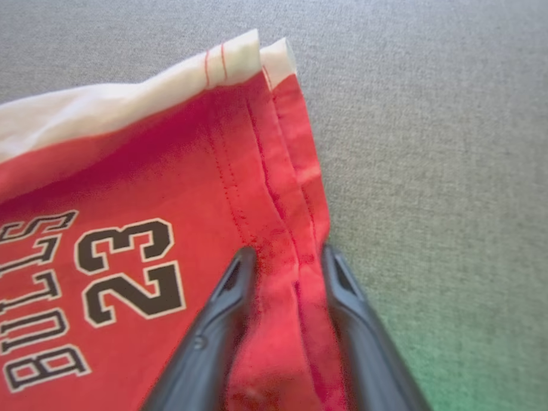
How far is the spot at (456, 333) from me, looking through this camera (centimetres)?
Approximately 9.1 cm.
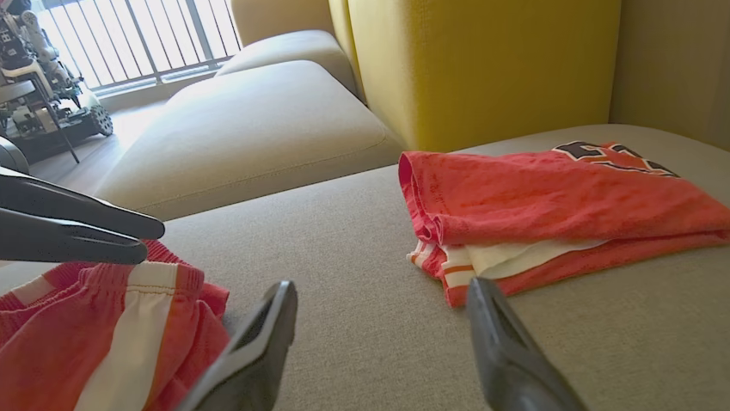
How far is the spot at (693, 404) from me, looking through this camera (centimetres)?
Approximately 18.7 cm.
